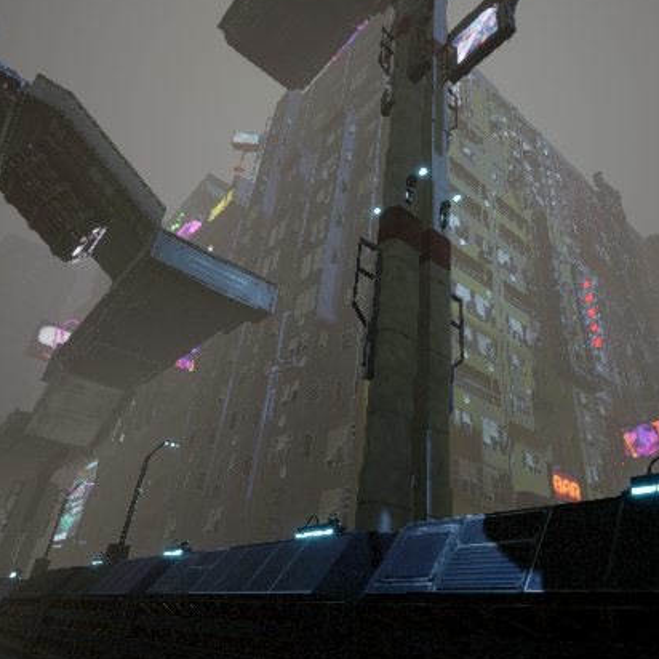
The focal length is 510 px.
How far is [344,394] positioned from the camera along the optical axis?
26.6 meters

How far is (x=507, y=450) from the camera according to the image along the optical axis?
30981 mm

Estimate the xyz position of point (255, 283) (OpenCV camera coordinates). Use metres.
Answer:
(-3.42, -2.20, 24.68)

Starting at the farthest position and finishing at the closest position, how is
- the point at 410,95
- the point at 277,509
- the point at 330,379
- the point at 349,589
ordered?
the point at 330,379, the point at 277,509, the point at 410,95, the point at 349,589

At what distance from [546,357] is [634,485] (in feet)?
118

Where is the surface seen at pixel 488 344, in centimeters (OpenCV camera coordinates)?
(1090, 101, 3394)

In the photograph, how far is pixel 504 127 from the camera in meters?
49.0

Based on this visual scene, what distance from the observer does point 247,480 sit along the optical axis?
1183 inches

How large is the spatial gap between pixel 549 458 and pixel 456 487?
12837 millimetres

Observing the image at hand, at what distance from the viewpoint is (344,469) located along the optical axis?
2350 centimetres

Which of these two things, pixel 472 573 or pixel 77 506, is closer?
pixel 472 573

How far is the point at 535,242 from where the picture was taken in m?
43.9

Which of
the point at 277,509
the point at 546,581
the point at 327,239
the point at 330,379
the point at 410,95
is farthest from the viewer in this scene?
the point at 327,239

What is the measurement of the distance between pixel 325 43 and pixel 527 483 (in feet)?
99.2

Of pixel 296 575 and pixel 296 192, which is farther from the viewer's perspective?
pixel 296 192

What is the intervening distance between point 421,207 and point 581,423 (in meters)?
31.1

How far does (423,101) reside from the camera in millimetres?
15510

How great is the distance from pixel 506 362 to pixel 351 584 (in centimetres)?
3086

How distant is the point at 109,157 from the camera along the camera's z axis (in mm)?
22407

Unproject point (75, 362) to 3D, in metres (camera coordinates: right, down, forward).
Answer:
(-15.65, 1.98, 33.94)

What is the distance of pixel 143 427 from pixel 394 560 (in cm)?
6173

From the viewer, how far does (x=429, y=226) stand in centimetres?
1338

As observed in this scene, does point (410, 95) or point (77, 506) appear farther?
point (77, 506)
